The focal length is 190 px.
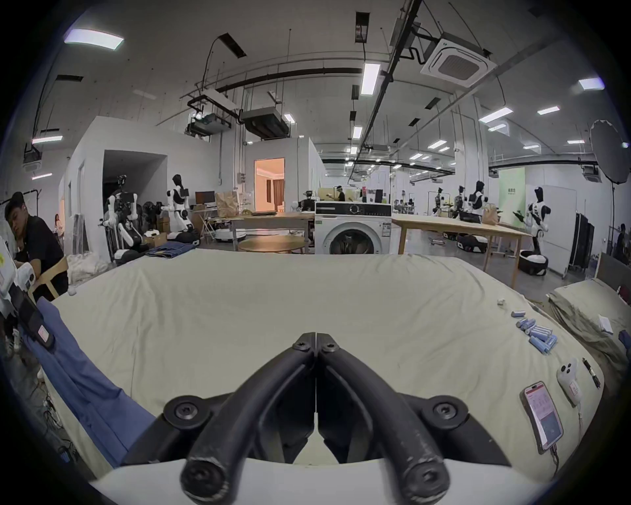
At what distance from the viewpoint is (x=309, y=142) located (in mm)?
5886

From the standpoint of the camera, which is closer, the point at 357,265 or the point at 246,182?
the point at 357,265

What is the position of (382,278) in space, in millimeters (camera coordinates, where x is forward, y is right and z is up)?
(663, 248, -97)

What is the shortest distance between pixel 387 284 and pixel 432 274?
0.24 meters

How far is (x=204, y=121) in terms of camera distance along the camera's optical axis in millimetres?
3950

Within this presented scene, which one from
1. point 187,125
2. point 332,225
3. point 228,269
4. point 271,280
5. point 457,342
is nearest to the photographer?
point 457,342

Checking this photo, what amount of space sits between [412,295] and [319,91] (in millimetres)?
7769

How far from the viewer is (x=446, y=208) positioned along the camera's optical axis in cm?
535.8

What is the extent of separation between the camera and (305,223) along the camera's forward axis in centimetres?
159.6

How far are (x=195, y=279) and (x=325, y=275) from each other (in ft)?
1.69

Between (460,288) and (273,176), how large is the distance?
738.0cm

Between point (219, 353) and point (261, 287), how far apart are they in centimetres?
31.0

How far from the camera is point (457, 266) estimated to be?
0.77 metres

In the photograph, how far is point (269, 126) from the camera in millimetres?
4614

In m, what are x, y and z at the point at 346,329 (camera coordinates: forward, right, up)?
(0.397, 0.071, -0.174)

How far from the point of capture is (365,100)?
5.77 meters

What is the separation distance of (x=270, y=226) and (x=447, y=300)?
1.42 meters

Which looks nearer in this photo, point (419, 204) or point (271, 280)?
point (271, 280)

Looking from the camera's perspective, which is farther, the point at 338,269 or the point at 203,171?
the point at 203,171

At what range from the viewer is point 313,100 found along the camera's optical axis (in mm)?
5935

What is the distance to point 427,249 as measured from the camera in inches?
138.22

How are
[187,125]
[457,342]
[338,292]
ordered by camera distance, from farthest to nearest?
1. [187,125]
2. [338,292]
3. [457,342]

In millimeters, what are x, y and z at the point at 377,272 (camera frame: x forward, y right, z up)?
(720, 247, -80)
